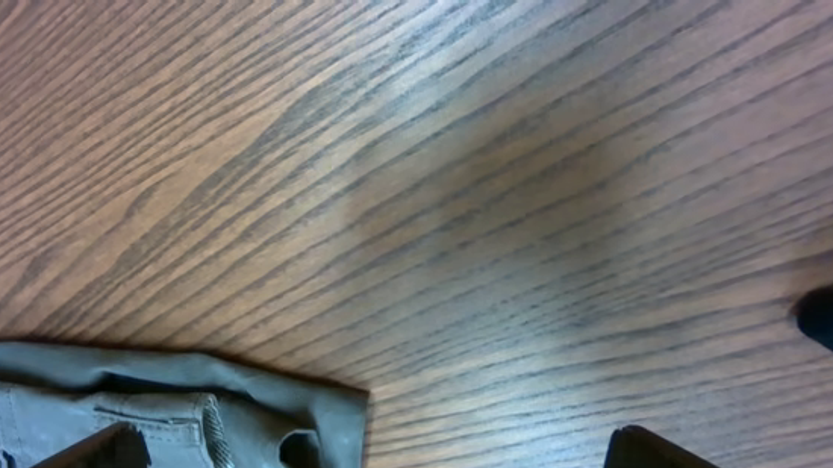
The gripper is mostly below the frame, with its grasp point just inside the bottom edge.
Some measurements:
How far does the grey cloth at pixel x=294, y=421 sit from the gripper fingertips? Reply in plain English.
Answer:
Roughly 5.3 inches.
